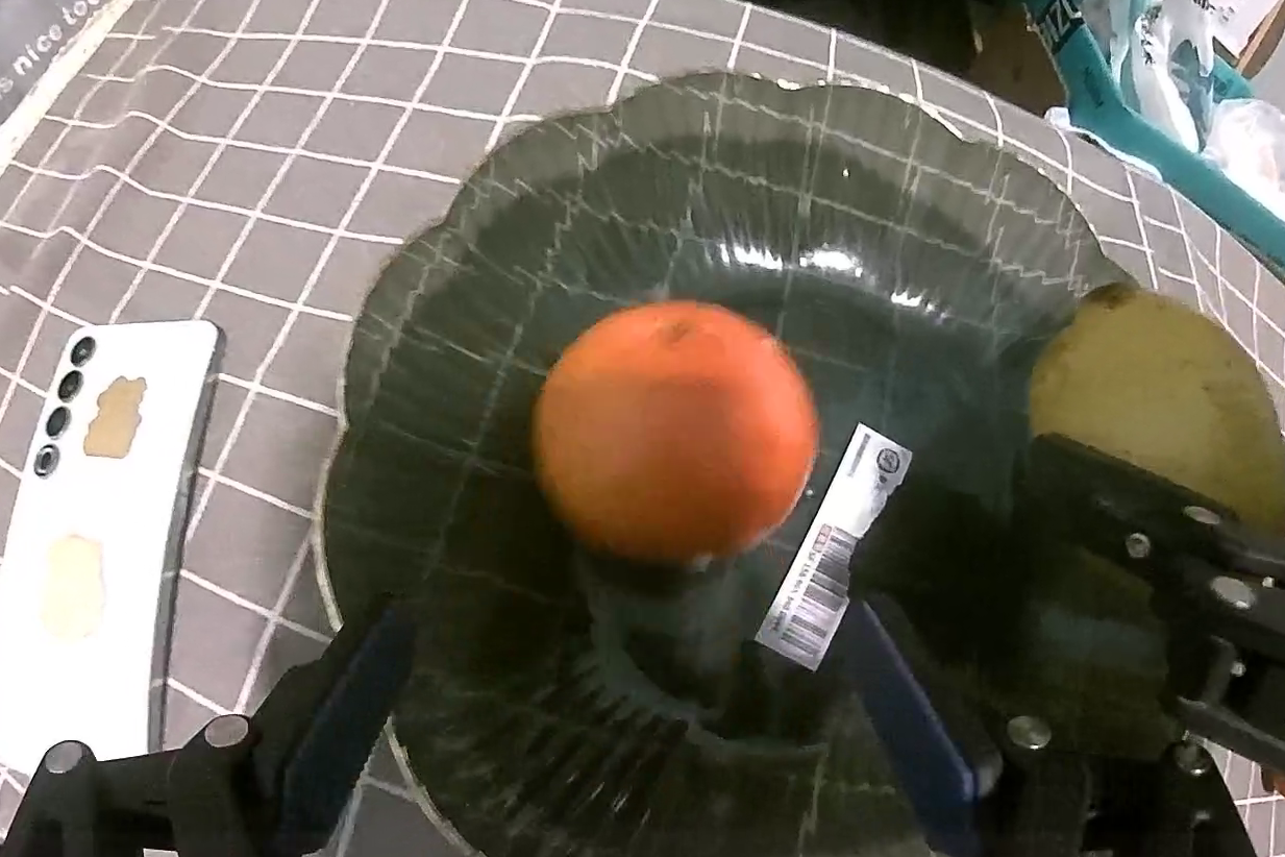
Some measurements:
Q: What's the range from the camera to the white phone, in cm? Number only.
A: 14.4
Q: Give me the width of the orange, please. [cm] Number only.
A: 6.4
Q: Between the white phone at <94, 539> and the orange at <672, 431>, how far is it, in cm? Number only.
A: 17.6
